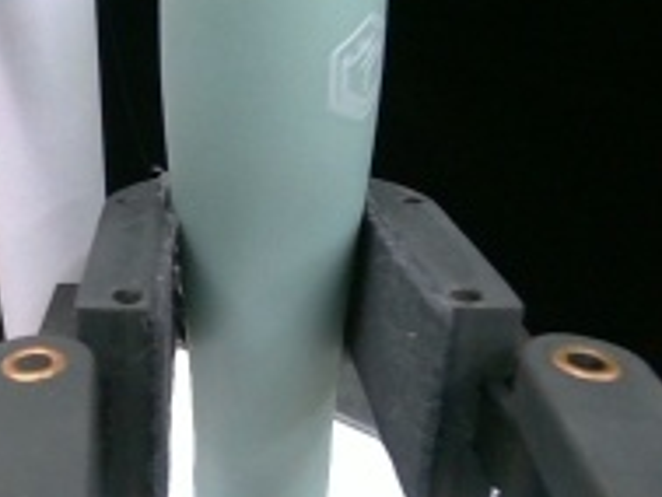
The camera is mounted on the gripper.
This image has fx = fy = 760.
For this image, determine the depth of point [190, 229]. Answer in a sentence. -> From the look of it, point [190, 229] is 9.4 centimetres from the camera.
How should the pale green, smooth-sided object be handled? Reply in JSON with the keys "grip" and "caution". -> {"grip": "hold it evenly from both sides with steady, moderate pressure", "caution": "avoid squeezing too hard or letting the smooth surface slip"}
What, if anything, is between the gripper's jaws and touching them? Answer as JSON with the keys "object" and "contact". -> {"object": "smooth pale green rounded object with a faint emblem", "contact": true}
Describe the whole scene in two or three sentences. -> A smooth, pale green object with a faint hexagonal emblem stands upright between two dark grey gripper jaws. A whitish surface shows at the left edge, and the background is mostly black. Bright white areas are visible at the bottom, and copper-coloured rings surround holes in the dark parts at both lower sides.
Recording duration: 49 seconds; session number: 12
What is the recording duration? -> 49 seconds
